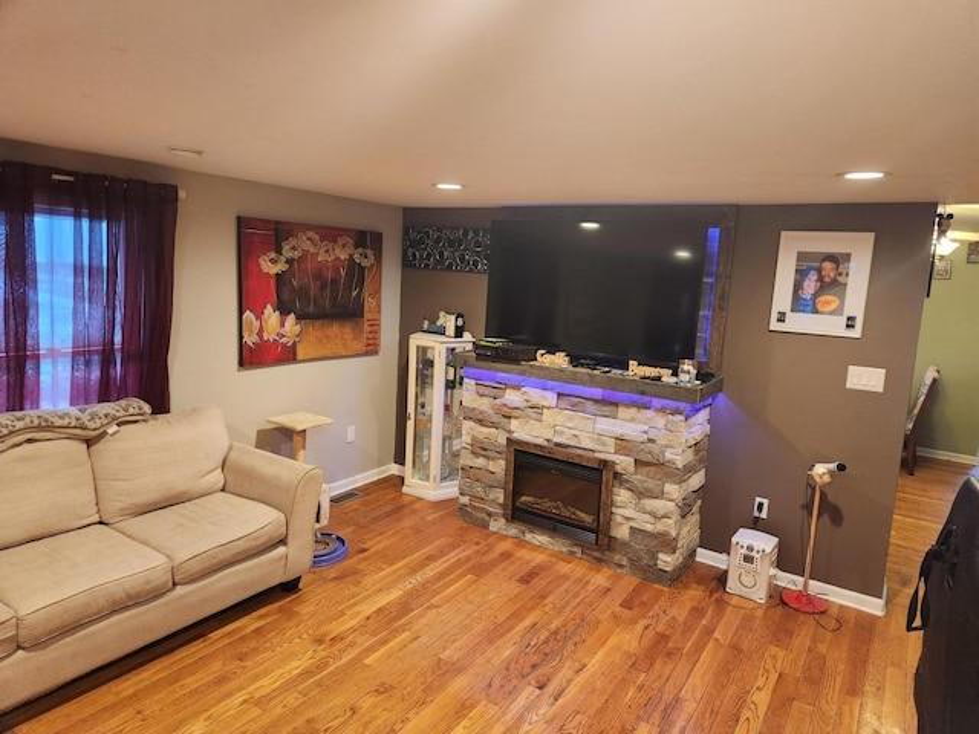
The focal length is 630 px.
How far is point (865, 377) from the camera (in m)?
3.37
